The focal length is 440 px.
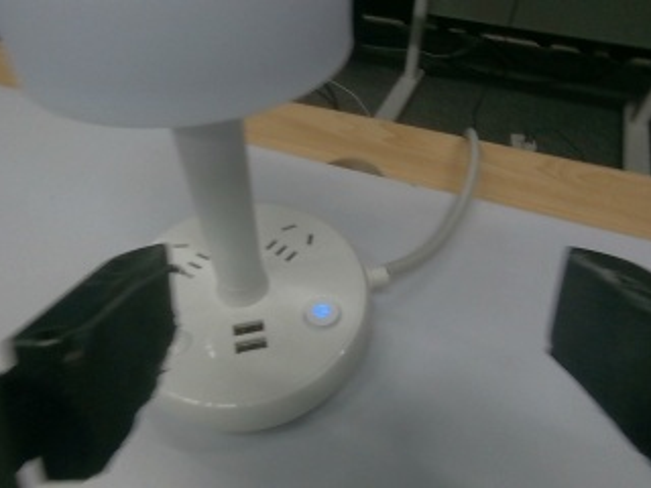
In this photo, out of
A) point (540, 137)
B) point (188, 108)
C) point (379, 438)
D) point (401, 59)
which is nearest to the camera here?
point (188, 108)

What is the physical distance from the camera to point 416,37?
152.6 cm

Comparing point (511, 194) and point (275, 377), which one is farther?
point (511, 194)

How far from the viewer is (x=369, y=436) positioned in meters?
0.19

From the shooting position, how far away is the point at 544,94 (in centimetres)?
157.6

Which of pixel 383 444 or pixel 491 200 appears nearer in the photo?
pixel 383 444

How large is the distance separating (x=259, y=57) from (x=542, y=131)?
5.091 ft

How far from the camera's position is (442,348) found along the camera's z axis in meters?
0.22

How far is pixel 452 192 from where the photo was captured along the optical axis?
0.33 meters

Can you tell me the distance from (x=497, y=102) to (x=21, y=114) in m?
1.51

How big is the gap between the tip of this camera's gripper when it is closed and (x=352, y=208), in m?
0.17

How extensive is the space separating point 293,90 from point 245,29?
0.058 ft

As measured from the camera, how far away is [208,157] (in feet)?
0.46

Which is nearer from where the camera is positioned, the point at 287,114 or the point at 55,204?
the point at 55,204

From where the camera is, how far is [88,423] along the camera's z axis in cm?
6.1

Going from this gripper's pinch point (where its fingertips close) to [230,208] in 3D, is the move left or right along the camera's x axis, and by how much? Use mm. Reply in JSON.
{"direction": "left", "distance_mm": 40}

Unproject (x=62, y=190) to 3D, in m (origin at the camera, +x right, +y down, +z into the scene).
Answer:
(-0.176, -0.036, 0.290)

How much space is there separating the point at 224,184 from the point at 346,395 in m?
0.11

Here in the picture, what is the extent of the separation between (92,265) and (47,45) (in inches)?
7.34

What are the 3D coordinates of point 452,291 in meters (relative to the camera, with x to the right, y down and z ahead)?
(0.069, 0.026, 0.242)

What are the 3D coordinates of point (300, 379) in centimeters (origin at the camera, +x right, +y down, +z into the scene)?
(-1.0, 5.4, 17.5)

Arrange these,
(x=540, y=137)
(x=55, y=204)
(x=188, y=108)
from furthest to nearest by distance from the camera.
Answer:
(x=540, y=137) > (x=55, y=204) > (x=188, y=108)

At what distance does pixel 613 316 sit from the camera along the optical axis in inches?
3.12

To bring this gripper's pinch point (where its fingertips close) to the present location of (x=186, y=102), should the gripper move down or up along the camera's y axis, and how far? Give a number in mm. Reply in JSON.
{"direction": "up", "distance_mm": 38}

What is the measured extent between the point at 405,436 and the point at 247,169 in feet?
0.43

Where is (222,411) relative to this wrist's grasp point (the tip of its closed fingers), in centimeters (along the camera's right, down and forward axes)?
(-4.6, 5.7, 5.8)

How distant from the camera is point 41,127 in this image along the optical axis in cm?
33.7
